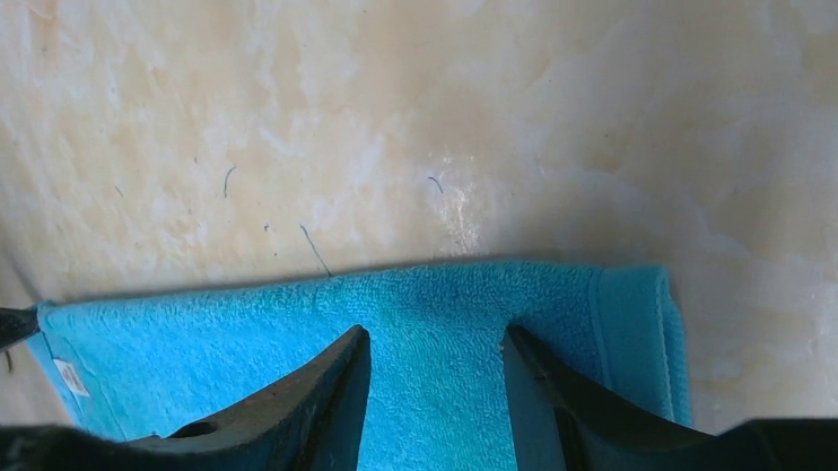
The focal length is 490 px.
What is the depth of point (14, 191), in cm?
35.2
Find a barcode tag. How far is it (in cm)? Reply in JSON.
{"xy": [68, 373], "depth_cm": 39.1}
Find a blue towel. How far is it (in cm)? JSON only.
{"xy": [168, 356], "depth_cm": 28.0}
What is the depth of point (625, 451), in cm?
5.2
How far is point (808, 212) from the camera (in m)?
0.102
